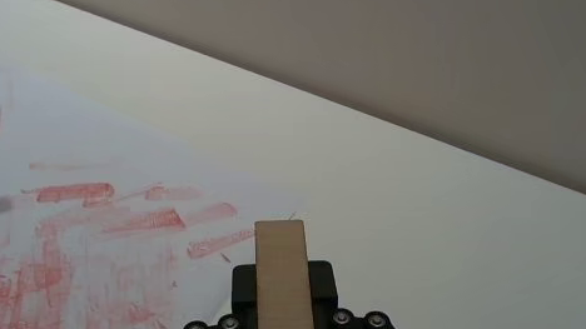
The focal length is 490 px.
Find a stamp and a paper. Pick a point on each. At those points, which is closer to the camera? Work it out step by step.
Stamp: at (283, 283), depth ≈ 15.4 cm
Paper: at (59, 265), depth ≈ 23.8 cm
Comparison: 15.4 < 23.8
Answer: stamp
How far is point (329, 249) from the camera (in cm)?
26.7
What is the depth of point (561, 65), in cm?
33.1
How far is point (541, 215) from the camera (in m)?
0.31
